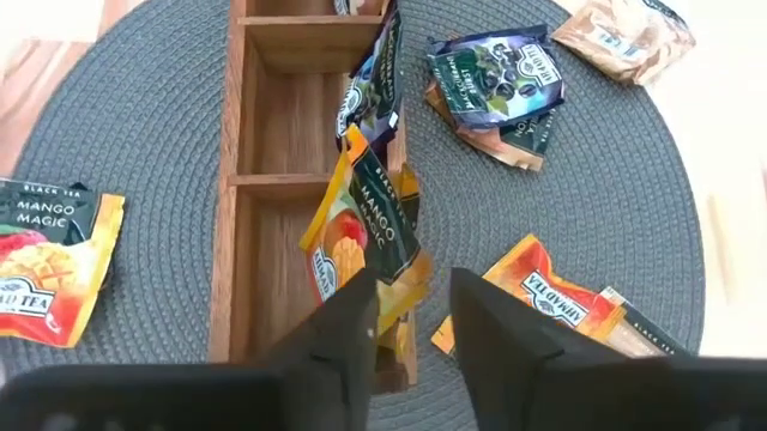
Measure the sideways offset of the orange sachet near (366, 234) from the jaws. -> 1.5 cm to the left.
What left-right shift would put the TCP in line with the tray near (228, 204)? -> 7.2 cm to the left.
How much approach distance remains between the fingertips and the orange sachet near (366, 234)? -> 2.7 cm.
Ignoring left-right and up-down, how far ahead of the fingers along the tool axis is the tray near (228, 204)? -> 5.4 cm.
